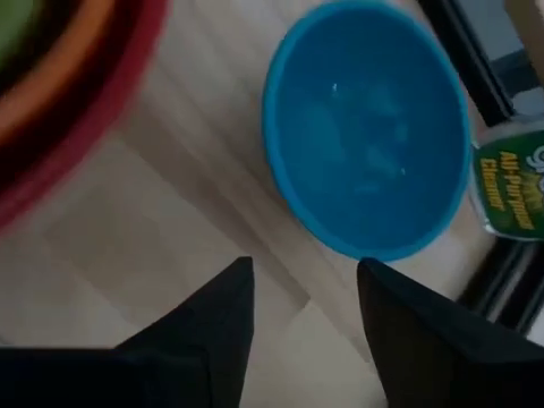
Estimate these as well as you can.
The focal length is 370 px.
The distance between the lens and the blue bowl at (366,135) is 266mm.
The distance between the lens and the red bowl at (76,147) is 107mm.
The distance between the lens and the spot at pixel (142,109) is 218mm.
The distance between the lens and the spot at pixel (472,205) is 352mm.
The distance between the lens and the spot at pixel (235,329) is 73mm.
The distance between the lens and the spot at pixel (28,230) is 190mm.
Between the spot at pixel (507,221) and the spot at pixel (348,118), the one lying at greater depth is the spot at pixel (507,221).
